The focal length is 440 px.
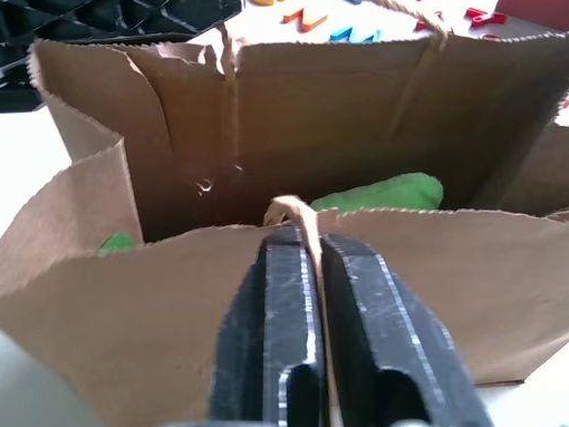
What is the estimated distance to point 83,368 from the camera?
138 mm

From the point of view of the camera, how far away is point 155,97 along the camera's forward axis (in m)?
0.162

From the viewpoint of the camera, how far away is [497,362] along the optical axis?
197 millimetres

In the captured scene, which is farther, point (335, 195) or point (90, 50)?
point (335, 195)

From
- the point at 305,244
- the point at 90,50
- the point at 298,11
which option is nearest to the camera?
the point at 305,244

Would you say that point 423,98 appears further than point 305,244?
Yes

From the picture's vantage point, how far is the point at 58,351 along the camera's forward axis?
125mm

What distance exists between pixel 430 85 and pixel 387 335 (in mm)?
165

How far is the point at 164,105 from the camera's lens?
16.8cm

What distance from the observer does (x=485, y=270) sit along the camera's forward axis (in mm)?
143

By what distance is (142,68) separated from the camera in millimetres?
150

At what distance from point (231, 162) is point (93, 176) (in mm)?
104

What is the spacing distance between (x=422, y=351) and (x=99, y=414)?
0.472ft

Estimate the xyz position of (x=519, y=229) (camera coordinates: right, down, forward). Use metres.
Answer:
(0.071, 0.005, 0.133)

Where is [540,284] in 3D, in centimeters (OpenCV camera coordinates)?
(8.9, 2.5, 15.5)

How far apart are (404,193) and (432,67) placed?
0.059 meters

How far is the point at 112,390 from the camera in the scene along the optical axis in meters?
0.155

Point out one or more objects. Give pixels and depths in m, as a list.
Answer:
- green plush [381,195]: 0.210 m
